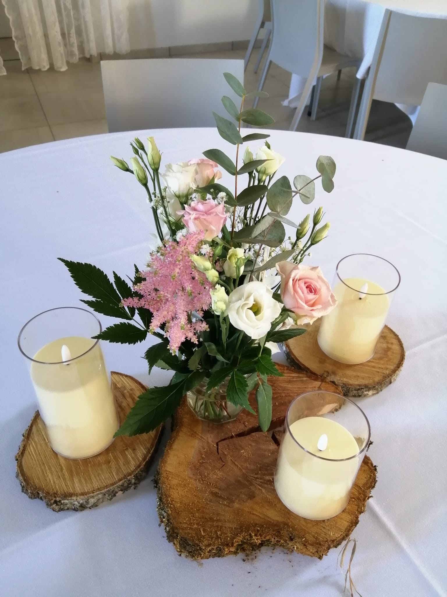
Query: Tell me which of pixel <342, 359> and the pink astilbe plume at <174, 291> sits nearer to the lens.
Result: The pink astilbe plume at <174, 291>.
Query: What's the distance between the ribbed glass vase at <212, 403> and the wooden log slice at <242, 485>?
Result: Around 9.8 centimeters.
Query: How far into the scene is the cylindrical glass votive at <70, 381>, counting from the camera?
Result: Around 70.9 centimeters.
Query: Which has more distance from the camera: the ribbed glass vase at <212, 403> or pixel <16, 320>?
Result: Pixel <16, 320>.
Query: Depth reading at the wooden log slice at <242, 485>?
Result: Around 75.8 centimeters.
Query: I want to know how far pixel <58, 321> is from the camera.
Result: Around 76.7 centimeters.
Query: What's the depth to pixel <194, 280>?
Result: Around 60.4 centimeters.
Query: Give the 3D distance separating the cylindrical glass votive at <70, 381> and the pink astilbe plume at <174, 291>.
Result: Around 17.9 centimeters.
